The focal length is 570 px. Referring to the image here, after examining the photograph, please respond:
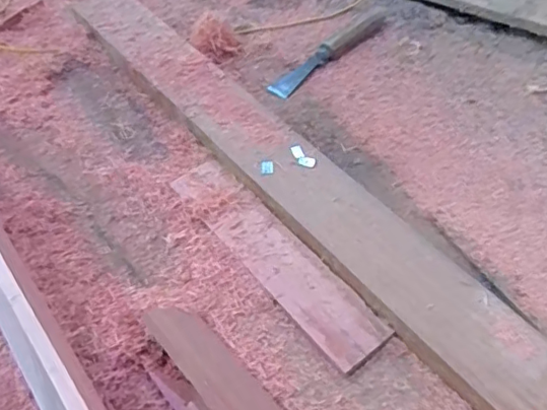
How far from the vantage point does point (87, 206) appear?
0.78m

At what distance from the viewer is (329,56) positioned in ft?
3.18

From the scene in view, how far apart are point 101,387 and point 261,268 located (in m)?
0.22

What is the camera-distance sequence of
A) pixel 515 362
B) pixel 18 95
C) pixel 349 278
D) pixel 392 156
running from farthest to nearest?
pixel 18 95 → pixel 392 156 → pixel 349 278 → pixel 515 362

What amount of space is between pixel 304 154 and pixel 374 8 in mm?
448

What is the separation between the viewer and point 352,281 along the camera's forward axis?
2.156ft

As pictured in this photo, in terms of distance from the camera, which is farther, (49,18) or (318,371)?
(49,18)

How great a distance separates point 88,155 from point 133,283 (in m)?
0.25

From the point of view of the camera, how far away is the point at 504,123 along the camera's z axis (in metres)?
0.88

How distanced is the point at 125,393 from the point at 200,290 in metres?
0.14

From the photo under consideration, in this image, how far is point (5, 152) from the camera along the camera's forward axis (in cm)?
85.3

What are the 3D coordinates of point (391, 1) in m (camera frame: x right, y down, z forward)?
(0.222, -0.383, 1.068)

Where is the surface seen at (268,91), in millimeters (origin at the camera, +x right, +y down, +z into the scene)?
(-8, -185, 928)

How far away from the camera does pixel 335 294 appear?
65.8 cm

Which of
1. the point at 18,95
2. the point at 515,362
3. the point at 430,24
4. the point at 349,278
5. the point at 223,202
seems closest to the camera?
the point at 515,362

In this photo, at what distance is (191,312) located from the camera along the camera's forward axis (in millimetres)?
625

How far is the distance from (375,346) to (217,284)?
19.7cm

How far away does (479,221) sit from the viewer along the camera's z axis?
0.74 m

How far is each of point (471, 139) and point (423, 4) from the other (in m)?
0.34

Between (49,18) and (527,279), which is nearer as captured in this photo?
(527,279)

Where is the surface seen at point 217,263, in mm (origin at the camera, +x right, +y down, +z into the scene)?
(-68, 71, 692)

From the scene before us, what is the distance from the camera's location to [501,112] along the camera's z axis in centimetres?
89.3

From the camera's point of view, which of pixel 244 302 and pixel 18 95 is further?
pixel 18 95
